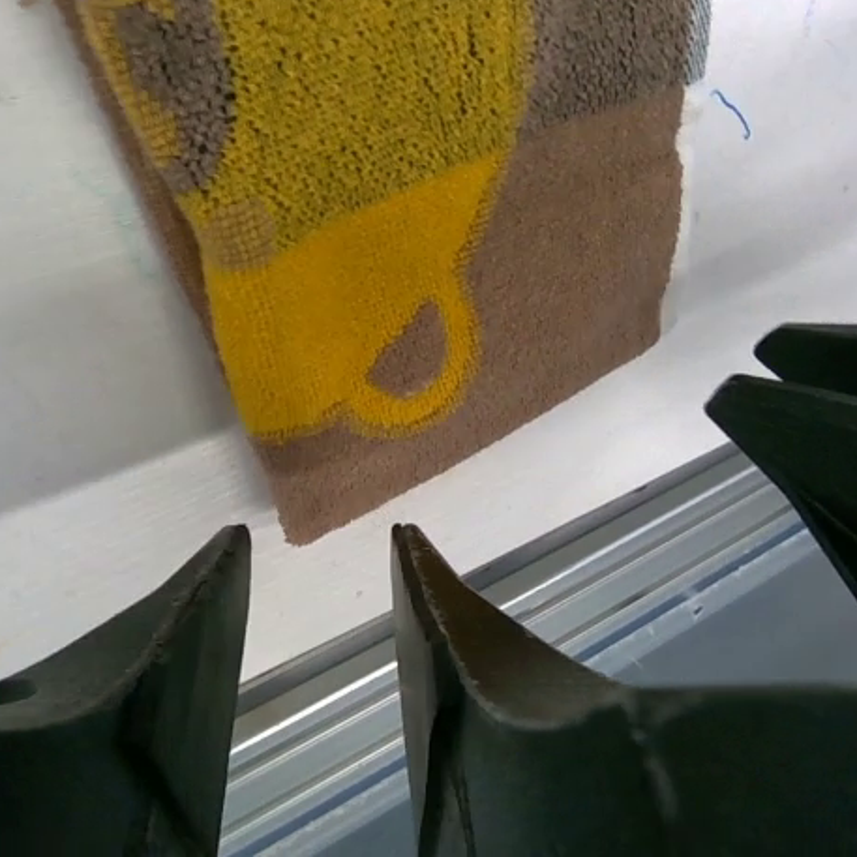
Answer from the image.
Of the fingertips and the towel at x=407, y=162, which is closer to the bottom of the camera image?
the fingertips

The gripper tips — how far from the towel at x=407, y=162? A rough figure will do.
8cm

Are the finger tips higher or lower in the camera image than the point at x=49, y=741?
higher

